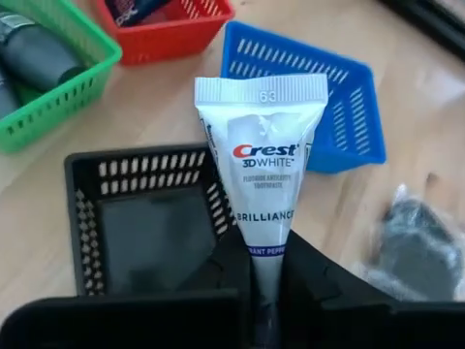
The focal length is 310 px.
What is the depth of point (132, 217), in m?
0.25
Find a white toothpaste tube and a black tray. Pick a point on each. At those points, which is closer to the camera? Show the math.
White toothpaste tube: pixel (263, 166), depth ≈ 8.1 cm
Black tray: pixel (147, 228), depth ≈ 25.0 cm
Compare the depths: 8.1 < 25.0
Closer: white toothpaste tube
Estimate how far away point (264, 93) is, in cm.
8.2
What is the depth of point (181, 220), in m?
0.26
